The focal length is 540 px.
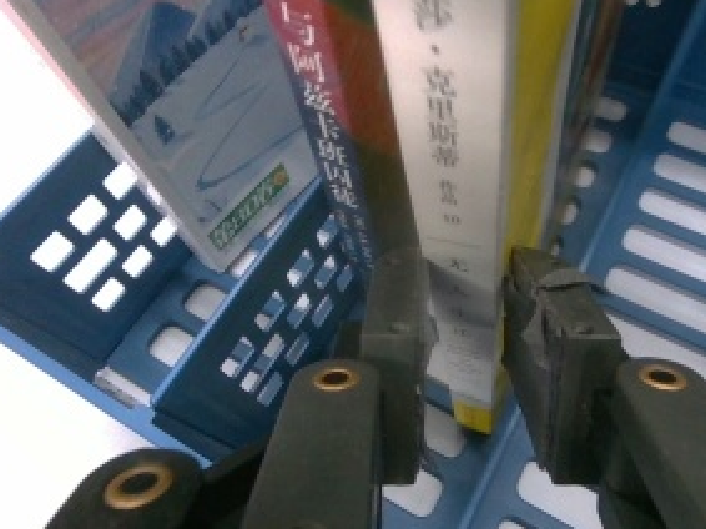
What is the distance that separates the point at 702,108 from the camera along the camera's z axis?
258mm

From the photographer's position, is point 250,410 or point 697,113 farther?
point 697,113

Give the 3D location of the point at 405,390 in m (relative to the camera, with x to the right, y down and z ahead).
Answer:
(0.008, 0.018, 0.076)

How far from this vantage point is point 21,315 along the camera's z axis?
201 mm

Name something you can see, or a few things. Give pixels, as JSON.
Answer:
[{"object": "yellow book", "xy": [455, 143]}]

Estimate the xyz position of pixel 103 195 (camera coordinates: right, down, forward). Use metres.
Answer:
(-0.090, -0.025, 0.209)

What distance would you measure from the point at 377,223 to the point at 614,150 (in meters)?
0.159

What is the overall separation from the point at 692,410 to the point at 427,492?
0.526 feet

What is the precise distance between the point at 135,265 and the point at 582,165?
214 millimetres

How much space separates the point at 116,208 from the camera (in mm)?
217

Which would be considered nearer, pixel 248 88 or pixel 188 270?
pixel 248 88

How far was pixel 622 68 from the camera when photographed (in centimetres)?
26.6

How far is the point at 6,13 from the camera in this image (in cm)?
14.5

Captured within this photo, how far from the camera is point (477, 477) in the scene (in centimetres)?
20.2

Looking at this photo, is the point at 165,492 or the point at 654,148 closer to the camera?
the point at 165,492

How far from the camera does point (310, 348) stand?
0.720 ft

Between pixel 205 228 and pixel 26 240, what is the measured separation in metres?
0.064

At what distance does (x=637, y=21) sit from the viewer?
0.242m
